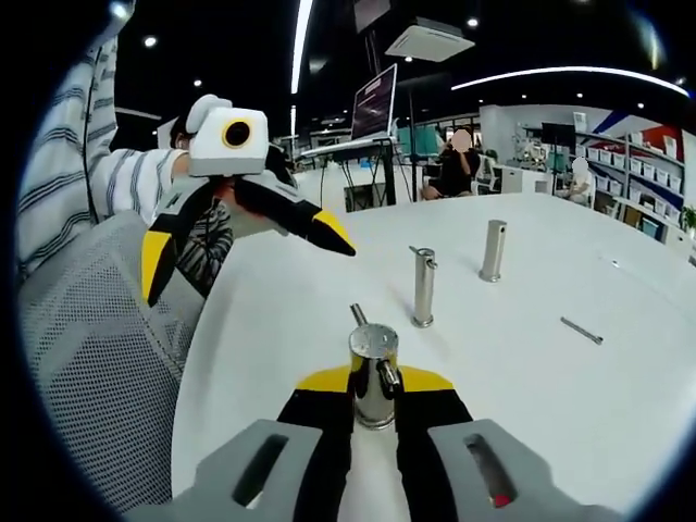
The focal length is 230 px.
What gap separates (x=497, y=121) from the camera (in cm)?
411.9

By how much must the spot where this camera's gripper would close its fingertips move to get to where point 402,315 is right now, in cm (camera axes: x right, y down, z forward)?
(3.1, -1.9, 6.8)

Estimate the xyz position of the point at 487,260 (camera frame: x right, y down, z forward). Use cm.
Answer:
(13.2, -0.6, 21.9)

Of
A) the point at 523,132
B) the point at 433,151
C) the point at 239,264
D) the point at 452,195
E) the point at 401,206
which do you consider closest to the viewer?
the point at 239,264

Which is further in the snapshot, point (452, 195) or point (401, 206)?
point (452, 195)

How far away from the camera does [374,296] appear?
0.735 feet

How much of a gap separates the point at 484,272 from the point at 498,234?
47mm

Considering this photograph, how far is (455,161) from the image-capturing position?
6.833 ft

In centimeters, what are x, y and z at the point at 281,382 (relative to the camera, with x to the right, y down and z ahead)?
(-5.6, 8.0, 13.8)

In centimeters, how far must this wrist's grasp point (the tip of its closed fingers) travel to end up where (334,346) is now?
5.0

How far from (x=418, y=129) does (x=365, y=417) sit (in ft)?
6.279

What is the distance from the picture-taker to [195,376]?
0.442ft

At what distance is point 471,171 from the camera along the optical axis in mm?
2103

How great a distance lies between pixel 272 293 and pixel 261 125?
0.578 feet

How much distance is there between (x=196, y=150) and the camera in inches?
5.30

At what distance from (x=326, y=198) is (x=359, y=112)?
1.212 m

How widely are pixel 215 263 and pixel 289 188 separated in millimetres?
500

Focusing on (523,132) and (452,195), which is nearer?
(452,195)

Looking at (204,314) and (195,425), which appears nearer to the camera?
(195,425)

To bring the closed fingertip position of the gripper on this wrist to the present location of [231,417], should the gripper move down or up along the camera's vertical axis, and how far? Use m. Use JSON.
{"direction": "down", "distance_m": 0.036}

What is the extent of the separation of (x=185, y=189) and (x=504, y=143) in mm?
6095

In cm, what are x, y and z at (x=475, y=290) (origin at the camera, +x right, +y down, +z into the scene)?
(11.4, 2.5, 21.2)

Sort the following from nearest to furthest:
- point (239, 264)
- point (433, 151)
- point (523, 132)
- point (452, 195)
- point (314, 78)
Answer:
point (239, 264)
point (433, 151)
point (452, 195)
point (314, 78)
point (523, 132)

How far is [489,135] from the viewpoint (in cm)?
437.0

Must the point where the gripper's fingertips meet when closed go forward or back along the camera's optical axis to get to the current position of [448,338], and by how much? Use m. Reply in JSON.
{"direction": "forward", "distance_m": 0.036}

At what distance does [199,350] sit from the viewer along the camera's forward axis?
16.3 centimetres

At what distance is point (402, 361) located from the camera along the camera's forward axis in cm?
14.8
